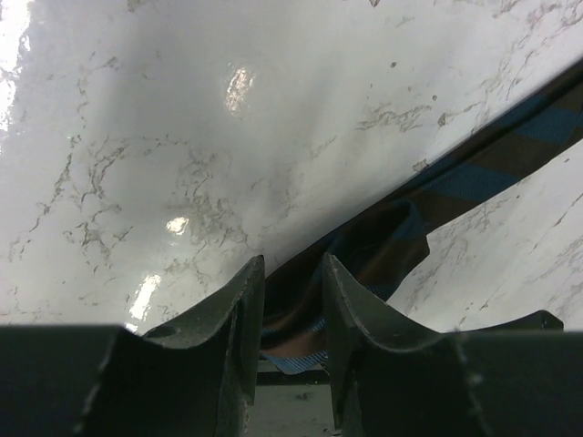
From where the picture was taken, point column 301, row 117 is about 5.7 inches away.
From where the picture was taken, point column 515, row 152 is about 7.6 inches away.
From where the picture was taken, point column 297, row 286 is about 6.9 inches away.
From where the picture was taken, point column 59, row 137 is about 4.5 inches away.
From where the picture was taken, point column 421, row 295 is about 10.1 inches away.
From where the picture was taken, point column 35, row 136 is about 4.4 inches away.
